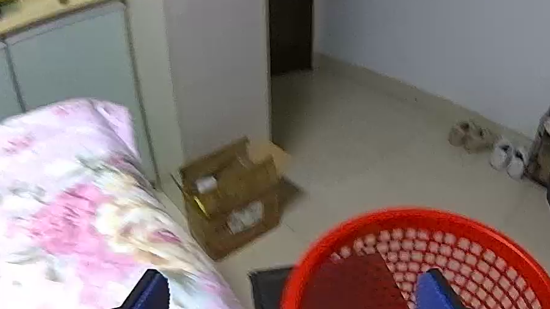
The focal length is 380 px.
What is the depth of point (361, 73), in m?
2.208
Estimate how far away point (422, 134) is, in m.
1.722
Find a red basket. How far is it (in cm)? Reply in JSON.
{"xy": [352, 281], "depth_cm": 30.4}
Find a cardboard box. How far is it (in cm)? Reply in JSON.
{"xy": [230, 188], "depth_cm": 103.8}
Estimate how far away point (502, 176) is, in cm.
144.8
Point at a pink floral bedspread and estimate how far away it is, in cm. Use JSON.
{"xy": [30, 226], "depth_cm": 24.3}
